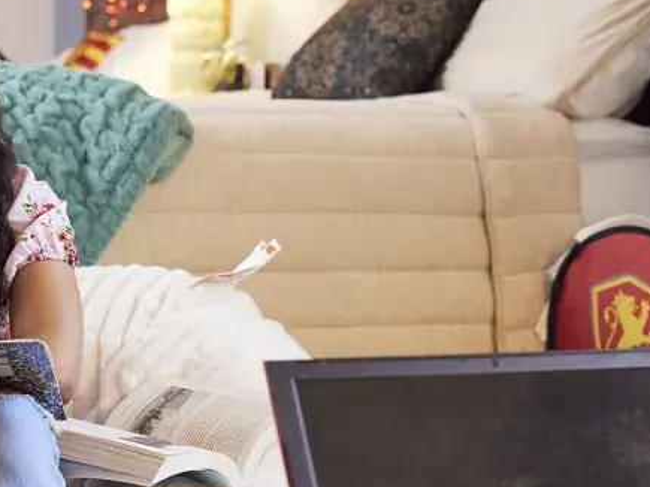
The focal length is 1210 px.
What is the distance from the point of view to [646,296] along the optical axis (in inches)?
81.7

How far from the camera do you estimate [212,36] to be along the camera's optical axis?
374 centimetres

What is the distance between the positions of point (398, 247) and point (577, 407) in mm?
1332

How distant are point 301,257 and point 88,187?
418 millimetres

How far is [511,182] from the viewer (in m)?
2.27

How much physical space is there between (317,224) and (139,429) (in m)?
0.77

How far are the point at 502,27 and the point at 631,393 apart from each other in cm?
164

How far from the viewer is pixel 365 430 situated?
870 mm

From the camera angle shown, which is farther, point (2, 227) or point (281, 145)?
point (281, 145)

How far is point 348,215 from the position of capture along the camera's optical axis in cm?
221

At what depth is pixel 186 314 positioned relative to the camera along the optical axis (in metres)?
1.70

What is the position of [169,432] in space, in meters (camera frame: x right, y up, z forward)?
(-0.19, -0.23, 1.48)

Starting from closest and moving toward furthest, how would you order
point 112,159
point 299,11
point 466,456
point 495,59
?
1. point 466,456
2. point 112,159
3. point 495,59
4. point 299,11

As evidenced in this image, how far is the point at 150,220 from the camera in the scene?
6.84 feet

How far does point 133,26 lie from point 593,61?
2579 mm

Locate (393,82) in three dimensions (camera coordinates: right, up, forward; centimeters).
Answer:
(15, 34, 258)

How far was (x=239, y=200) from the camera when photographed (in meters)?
2.14

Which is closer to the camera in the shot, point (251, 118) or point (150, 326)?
point (150, 326)

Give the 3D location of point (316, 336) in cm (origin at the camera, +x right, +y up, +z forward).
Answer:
(-2, -17, 222)

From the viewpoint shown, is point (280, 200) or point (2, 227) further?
point (280, 200)

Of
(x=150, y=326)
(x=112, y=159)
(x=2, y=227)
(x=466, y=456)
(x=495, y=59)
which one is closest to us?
(x=466, y=456)

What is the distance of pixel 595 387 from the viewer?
0.94 meters

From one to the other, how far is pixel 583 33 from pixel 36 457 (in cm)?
152
